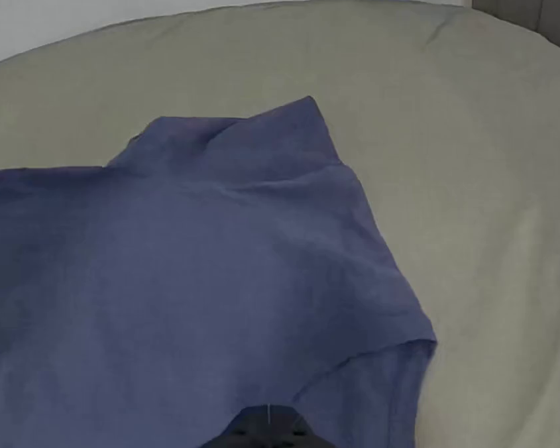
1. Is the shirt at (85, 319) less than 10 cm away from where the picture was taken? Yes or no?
no
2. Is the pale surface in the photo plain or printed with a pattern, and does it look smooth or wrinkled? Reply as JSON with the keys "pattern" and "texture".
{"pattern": "plain", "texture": "wrinkled"}
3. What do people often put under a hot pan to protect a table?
A trivet
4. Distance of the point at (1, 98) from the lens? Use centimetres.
55.3
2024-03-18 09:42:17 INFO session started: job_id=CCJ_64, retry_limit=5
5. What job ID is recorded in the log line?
The job ID in the log line is CCJ_64.
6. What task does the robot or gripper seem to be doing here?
Handling or folding clothing
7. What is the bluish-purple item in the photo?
A shirt or similar garment
